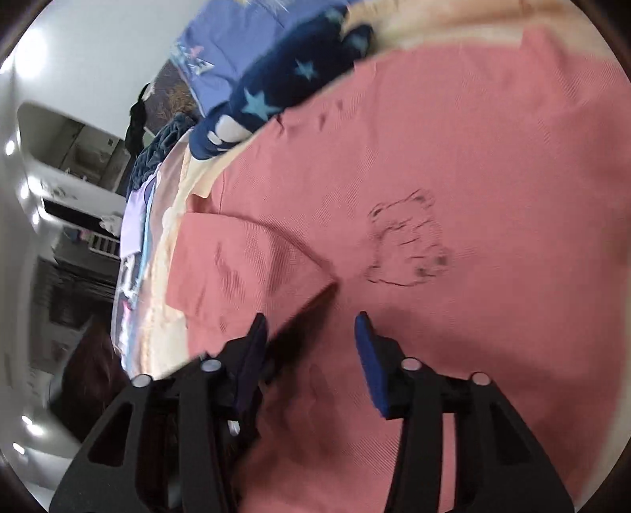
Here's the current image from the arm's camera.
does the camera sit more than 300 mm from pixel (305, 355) no
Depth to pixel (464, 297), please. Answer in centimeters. 9.5 cm
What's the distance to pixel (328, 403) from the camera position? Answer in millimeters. 126 mm
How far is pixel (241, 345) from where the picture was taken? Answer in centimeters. 9.3 cm
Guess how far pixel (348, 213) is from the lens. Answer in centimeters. 15.6 cm
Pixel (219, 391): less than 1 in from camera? no
